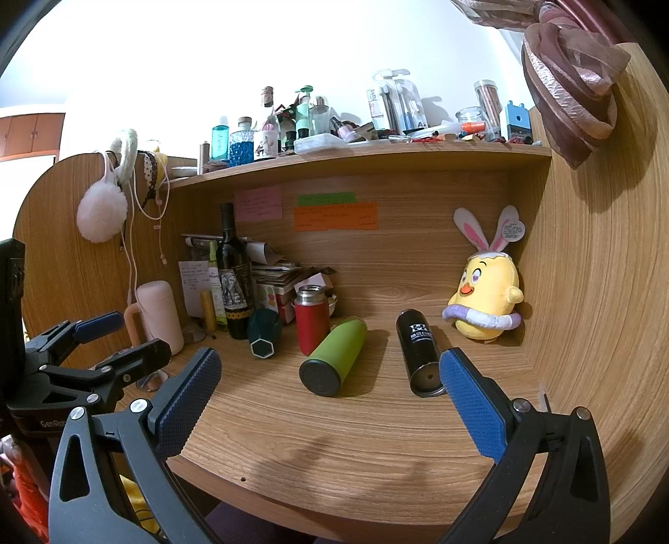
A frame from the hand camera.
### Moving the red cup @ (312, 310) horizontally to reach the yellow chick toy: right or left?
Right.

### Based on the image, is the green cup @ (324, 373) less than 1.4 inches across? Answer yes or no.
No.

### Which side of the image would the green cup @ (324, 373) move toward on its way to the yellow chick toy, the left or the right?
Right.

